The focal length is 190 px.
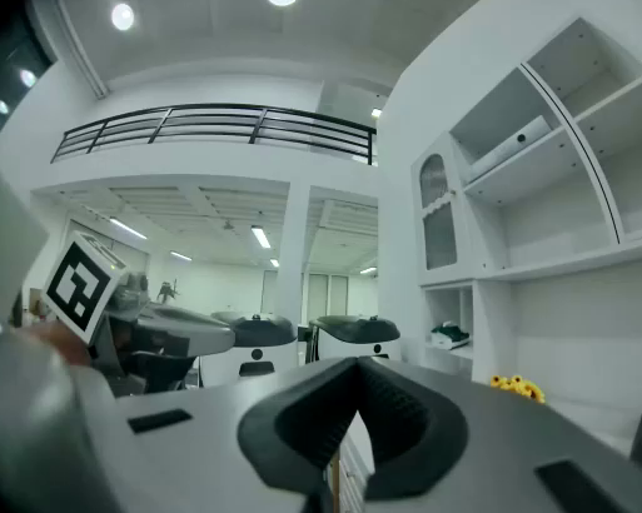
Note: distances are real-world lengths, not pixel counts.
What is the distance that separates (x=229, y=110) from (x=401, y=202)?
2734 mm

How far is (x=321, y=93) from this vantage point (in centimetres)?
297.2

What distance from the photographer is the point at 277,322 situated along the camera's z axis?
0.991 metres

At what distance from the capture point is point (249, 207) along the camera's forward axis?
9.871ft

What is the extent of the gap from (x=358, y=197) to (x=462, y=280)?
174.7 cm

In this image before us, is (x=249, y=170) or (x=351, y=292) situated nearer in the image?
(x=249, y=170)

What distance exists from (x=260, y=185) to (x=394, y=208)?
4.754 ft

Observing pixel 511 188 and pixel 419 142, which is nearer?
pixel 511 188

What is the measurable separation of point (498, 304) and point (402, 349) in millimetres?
957

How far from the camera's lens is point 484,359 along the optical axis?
40.9 cm

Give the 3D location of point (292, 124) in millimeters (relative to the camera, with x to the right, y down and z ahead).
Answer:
(-461, -1860, 2406)

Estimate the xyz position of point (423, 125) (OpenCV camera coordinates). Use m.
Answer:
(0.764, -1.053, 1.178)

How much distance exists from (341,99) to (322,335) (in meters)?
4.107

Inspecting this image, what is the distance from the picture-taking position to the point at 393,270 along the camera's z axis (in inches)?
60.91

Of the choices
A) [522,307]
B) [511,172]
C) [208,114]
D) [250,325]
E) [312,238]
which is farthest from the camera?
[312,238]

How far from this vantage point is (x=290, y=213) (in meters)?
1.879

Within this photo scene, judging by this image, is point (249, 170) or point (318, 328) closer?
point (318, 328)

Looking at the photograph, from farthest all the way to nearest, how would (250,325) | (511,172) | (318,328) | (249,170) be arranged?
(249,170), (318,328), (250,325), (511,172)

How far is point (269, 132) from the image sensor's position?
232.4 centimetres

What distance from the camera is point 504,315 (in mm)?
452

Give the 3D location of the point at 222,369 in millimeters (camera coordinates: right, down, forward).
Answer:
(-498, 537, 804)

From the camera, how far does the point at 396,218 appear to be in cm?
159.6

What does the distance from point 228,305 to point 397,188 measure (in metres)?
5.760
